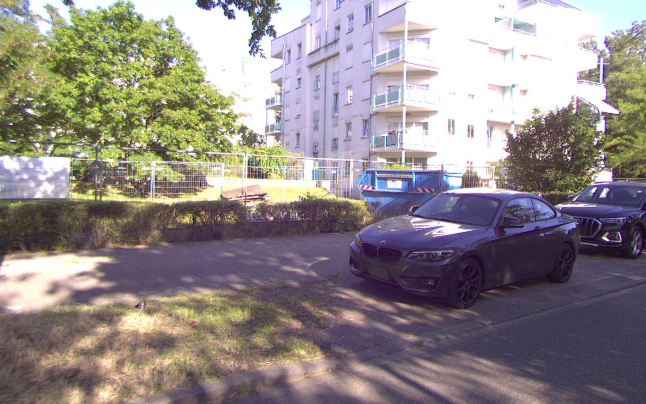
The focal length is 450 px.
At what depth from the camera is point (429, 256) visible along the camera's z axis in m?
5.60

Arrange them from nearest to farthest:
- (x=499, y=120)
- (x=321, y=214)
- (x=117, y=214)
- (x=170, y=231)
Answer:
(x=117, y=214), (x=170, y=231), (x=321, y=214), (x=499, y=120)

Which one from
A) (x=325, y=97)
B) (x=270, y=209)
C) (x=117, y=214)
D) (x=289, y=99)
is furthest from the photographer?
(x=289, y=99)

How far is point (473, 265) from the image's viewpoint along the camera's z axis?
6.01 meters

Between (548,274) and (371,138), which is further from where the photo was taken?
(371,138)

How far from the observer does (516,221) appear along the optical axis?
6.40 meters

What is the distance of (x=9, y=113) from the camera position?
21.7 meters

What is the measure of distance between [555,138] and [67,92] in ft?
80.8

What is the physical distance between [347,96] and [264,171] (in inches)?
357

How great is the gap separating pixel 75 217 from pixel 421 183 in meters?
11.7

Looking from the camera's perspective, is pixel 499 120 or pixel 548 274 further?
pixel 499 120

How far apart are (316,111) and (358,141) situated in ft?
25.8

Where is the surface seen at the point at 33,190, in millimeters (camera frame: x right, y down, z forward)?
(-12421, -459, 18822)

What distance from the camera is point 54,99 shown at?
22.3m

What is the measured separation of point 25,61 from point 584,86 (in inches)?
1632

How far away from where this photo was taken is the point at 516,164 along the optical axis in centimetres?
2447

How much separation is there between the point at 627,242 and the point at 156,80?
21.8m

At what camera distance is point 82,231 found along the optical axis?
8.70 m

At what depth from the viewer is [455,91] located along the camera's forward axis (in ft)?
107

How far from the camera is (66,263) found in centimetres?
708

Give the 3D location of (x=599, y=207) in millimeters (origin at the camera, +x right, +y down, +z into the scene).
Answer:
(6002, 96, 10075)

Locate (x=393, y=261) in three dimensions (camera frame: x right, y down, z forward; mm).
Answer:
(900, 729, 5858)
